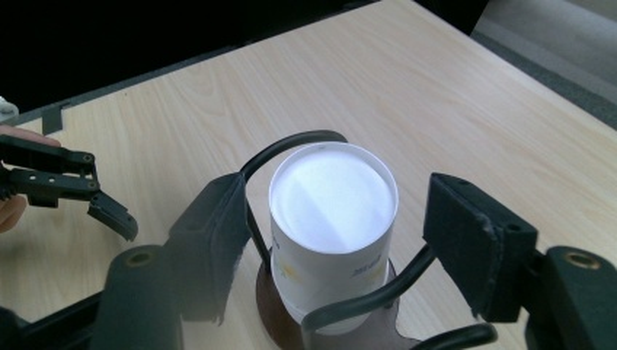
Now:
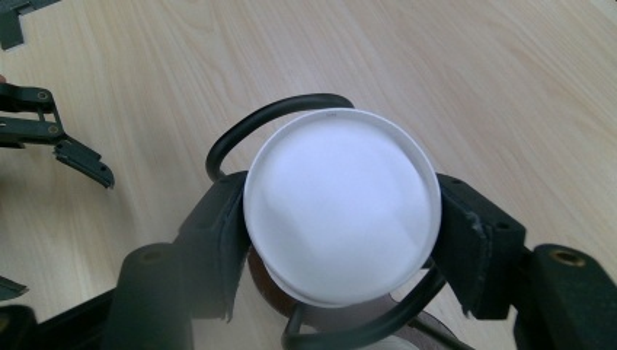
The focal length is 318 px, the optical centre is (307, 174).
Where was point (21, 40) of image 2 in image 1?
[60, 127]
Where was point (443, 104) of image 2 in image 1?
[421, 162]
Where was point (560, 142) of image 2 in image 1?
[526, 187]
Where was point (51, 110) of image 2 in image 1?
[91, 171]
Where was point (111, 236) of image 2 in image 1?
hidden
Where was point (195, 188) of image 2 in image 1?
hidden
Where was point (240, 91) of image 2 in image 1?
[248, 159]
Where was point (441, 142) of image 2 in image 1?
[425, 192]
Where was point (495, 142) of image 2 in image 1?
hidden
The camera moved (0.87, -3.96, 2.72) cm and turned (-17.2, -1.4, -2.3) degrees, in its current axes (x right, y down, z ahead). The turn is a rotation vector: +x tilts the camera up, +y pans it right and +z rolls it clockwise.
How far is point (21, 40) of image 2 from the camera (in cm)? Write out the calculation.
Match in image 1: (60, 127)
Lens distortion: small
Without the rotation = (60, 127) rotated by (17.2, 1.4, 2.3) degrees = (52, 13)
Parallax in x = 52 - 21 = 31 px
Pixels from centre = 52 - 307 = -255 px
Depth = (focal length * move right - pixels from centre * move ahead) / parallax = (318 * 0.87 - (-255) * 2.72) / 31 = (276.66 - (-693.6)) / 31 = 970.26 / 31 = 31.3 cm
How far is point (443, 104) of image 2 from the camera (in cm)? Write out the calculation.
Match in image 1: (421, 162)
Lens distortion: small
Without the rotation = (421, 162) rotated by (17.2, 1.4, 2.3) degrees = (439, 67)
Parallax in y = 67 - 104 = -37 px
Pixels from centre = 67 - 174 = -107 px
Depth = (focal length * move down - pixels from centre * move ahead) / parallax = (318 * (-3.96) - (-107) * 2.72) / (-37) = (-1259.28 - (-291.04)) / (-37) = -968.24 / (-37) = 26.2 cm
